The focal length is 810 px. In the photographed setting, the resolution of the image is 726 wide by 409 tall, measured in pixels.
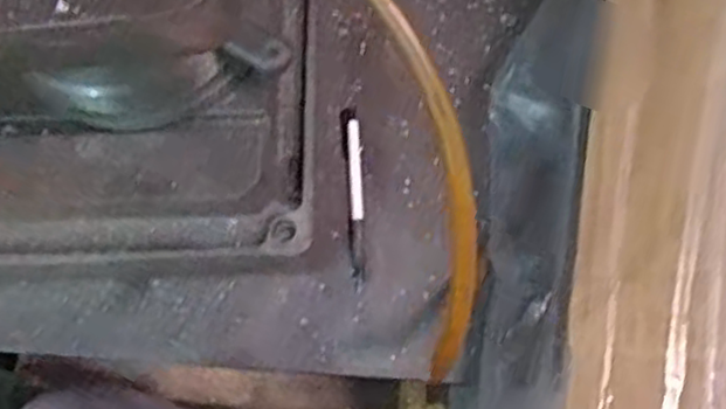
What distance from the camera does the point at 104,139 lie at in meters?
0.58

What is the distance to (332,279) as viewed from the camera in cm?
60.8

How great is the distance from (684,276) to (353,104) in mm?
321

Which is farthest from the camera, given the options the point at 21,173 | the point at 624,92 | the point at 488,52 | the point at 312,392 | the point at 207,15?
the point at 312,392

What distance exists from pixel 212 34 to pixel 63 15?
0.186ft

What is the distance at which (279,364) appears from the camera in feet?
1.99

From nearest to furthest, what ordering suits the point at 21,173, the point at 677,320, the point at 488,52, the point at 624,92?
the point at 677,320 < the point at 624,92 < the point at 21,173 < the point at 488,52

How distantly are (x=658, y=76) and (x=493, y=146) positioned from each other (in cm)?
16.1

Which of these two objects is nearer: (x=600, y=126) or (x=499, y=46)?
(x=600, y=126)

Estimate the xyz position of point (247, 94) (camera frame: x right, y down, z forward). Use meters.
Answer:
(-0.081, -0.079, 0.580)

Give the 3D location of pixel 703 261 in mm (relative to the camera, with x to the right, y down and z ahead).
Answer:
(172, 29, 395)

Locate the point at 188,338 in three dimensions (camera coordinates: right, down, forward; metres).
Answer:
(-0.127, 0.098, 0.609)

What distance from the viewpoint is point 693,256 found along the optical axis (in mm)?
400

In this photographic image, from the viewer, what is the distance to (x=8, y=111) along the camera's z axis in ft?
1.89

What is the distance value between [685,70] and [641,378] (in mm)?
171

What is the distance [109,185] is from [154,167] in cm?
3.8

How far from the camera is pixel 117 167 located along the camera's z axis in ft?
1.89

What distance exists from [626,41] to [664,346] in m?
0.19

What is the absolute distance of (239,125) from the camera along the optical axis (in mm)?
581

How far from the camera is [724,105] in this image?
1.342 ft

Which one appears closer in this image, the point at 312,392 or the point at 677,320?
the point at 677,320

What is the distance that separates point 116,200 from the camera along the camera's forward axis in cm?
57.6

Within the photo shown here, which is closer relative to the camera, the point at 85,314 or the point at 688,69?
the point at 688,69
